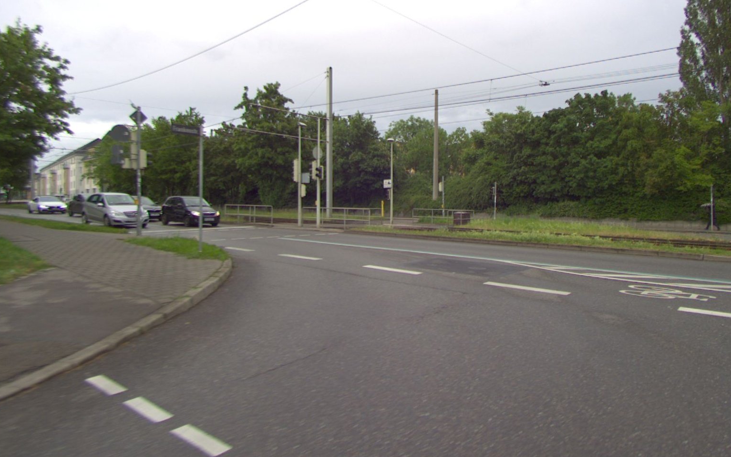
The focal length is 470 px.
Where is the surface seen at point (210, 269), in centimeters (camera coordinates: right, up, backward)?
(-281, -70, -875)

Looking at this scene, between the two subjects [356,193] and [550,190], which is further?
[356,193]

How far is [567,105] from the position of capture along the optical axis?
133ft

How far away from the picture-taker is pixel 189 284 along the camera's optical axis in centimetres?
730

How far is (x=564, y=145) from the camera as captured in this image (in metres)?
37.2

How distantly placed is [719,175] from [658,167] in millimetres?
3589

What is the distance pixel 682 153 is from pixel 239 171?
36.2 metres

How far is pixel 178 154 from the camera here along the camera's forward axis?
5231cm

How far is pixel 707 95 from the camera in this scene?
35522 mm

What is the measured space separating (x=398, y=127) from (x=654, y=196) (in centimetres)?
3795

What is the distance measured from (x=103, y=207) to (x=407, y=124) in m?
47.9

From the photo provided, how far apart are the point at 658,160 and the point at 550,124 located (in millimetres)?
8615

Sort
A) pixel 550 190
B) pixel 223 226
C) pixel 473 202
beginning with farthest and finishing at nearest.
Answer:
pixel 473 202
pixel 550 190
pixel 223 226

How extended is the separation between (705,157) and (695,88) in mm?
7766

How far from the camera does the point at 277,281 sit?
8.50 metres

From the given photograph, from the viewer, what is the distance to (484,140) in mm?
49223

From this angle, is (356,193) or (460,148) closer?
(356,193)

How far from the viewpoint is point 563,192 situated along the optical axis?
38122mm

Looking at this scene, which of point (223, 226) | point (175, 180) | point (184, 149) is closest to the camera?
point (223, 226)

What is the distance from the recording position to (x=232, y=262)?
9882 millimetres

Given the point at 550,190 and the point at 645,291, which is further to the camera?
the point at 550,190

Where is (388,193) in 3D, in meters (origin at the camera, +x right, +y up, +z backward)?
(2.56, 3.71, -52.32)

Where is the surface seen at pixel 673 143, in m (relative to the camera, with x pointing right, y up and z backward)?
(22.50, 5.95, -33.46)
